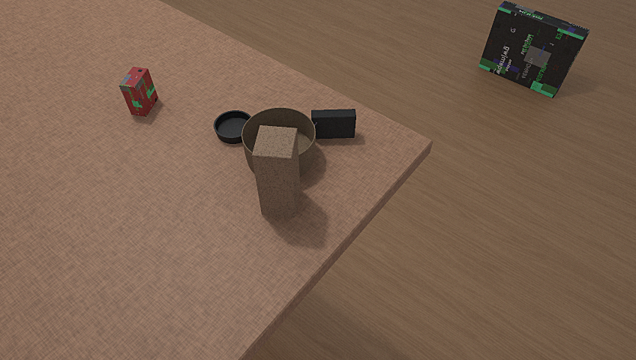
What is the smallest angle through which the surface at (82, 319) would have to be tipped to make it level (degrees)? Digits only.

0

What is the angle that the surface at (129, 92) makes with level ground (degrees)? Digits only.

90

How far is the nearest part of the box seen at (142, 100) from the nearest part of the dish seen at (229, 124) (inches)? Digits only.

5

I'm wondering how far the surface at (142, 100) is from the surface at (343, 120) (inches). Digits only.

12

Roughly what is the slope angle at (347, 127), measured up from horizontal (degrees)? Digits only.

90

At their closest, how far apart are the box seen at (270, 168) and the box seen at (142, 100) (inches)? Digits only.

9

